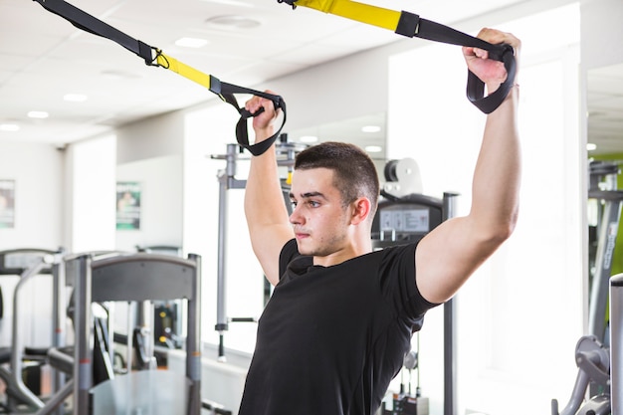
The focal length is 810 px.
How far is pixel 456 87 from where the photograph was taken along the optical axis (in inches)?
179

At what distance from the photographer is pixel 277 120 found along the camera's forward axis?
75.3 inches

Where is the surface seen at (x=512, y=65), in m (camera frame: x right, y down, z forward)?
(0.27, -0.19, 1.08)

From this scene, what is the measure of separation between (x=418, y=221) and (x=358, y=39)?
1.31 m

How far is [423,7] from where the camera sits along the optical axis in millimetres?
3865

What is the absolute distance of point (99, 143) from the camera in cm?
975

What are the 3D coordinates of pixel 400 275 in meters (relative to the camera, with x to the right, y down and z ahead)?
(0.15, 0.11, 1.37)

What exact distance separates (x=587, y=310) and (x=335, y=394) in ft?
7.90

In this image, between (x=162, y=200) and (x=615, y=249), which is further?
(x=162, y=200)

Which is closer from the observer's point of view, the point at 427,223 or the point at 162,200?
the point at 427,223

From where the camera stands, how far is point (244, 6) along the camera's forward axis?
3898 millimetres

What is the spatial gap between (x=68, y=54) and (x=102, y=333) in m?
1.89

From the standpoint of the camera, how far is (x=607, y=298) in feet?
11.2

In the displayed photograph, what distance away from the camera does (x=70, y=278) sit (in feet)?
16.7

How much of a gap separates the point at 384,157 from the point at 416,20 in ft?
11.6

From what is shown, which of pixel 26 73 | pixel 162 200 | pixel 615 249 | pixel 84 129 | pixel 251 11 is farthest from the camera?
pixel 84 129

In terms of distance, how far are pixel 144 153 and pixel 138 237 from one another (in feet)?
2.67

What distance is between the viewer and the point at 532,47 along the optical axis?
4.28 meters

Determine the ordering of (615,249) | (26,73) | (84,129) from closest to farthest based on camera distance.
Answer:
(615,249)
(26,73)
(84,129)

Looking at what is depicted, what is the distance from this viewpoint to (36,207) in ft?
32.8

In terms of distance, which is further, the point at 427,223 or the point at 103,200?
the point at 103,200

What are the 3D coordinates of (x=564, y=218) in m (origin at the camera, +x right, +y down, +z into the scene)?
(1.33, 0.06, 4.25)

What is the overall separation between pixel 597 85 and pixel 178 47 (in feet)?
8.10
